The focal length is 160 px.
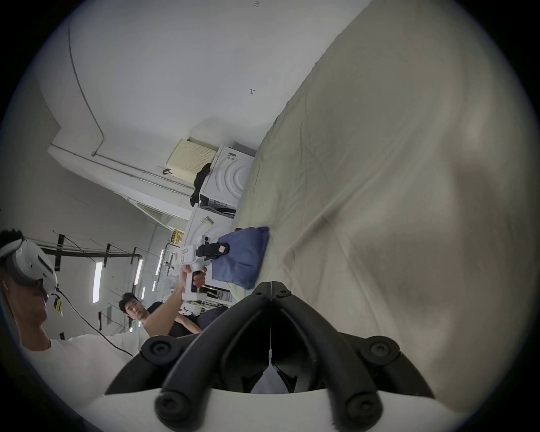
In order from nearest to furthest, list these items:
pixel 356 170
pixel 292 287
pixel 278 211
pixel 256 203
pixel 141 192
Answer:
1. pixel 356 170
2. pixel 292 287
3. pixel 278 211
4. pixel 256 203
5. pixel 141 192

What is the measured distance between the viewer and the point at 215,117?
122.2cm

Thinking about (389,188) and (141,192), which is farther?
(141,192)

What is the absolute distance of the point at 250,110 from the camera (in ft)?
3.614

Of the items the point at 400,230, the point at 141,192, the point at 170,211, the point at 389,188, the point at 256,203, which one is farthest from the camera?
the point at 170,211

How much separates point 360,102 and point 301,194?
0.657 ft

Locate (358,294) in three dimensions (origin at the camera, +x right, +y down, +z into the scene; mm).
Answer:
(81, 72, 121)

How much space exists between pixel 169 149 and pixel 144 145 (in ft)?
1.508

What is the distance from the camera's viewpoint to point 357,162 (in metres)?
0.177

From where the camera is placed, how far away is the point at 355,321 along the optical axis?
110 mm

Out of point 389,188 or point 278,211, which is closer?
point 389,188

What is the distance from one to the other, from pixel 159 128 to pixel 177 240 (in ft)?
4.478

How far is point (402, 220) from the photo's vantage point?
10.5 cm

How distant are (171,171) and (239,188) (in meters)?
0.835

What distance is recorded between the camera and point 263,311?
79 millimetres

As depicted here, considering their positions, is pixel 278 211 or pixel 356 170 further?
pixel 278 211

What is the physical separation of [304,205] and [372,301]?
19.8 cm

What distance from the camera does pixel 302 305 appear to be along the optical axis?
7.6 cm

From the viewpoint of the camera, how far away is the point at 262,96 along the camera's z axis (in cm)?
96.0

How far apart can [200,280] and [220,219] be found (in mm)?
774

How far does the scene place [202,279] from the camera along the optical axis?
50.2cm

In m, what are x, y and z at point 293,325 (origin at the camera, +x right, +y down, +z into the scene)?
(0.011, 0.052, 0.064)

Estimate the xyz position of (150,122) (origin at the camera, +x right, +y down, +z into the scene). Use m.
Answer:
(-1.387, -1.084, 1.292)
